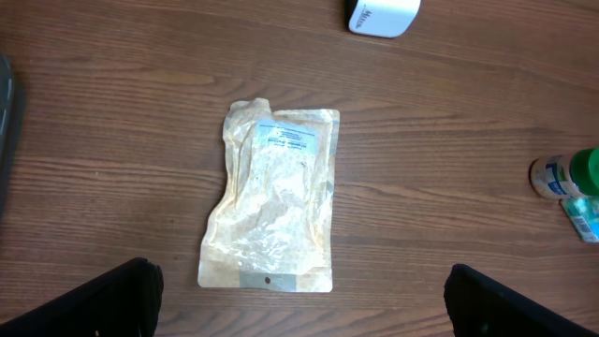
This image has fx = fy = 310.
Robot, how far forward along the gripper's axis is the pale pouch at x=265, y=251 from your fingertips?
~19.8 centimetres.
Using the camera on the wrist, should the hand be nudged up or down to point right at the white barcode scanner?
Up.
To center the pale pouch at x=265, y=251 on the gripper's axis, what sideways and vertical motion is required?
Left: 4.0 centimetres, down: 16.4 centimetres.
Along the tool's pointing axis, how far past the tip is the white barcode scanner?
~39.5 centimetres.
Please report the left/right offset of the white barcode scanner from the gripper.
Right: 11.0 centimetres.
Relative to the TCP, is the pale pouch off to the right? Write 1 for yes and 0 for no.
0
